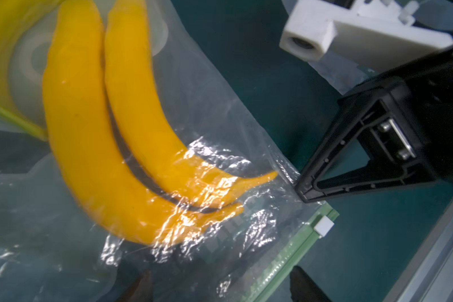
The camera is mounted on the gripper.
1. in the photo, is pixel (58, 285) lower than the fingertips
Yes.
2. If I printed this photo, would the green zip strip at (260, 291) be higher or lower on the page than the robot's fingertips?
The green zip strip at (260, 291) is lower in the photo.
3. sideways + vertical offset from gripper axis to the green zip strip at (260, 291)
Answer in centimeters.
Move 2.7 cm to the right and 5.5 cm down.
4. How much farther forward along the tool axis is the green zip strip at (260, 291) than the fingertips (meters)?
Estimated 0.017 m.
